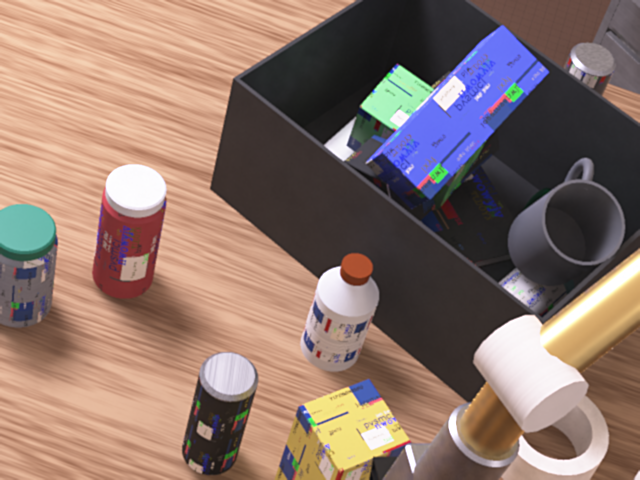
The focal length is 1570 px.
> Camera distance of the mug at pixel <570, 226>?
Around 1.62 meters.
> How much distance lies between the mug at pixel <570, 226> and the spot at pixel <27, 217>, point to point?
I'd say 0.55 meters.
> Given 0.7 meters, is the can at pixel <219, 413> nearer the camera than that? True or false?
False.
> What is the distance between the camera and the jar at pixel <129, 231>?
1.50 meters.
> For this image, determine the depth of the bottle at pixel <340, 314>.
About 1.51 meters.
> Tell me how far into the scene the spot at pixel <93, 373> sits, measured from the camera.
Estimated at 1.52 meters.
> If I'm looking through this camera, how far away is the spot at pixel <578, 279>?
About 1.72 meters.
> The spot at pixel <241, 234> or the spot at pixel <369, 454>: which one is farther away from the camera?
Looks like the spot at pixel <241, 234>.
